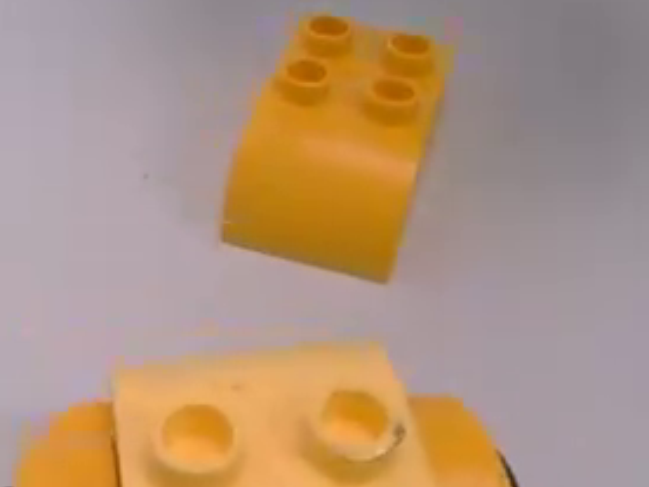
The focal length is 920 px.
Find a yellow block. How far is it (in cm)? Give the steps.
Position in the image: (342, 123)
Edges: (253, 119), (420, 166)
Size in pixels = sqrt((420 - 253)^2 + (166 - 119)^2) = 173 px
Actual size ≈ 3.1 cm
Depth = focal length * actual size / size in pixels = 920 * 3.1 / 173 = 16.5 cm
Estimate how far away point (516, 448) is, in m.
0.15
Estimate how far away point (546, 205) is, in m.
0.18
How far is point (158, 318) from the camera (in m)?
0.16
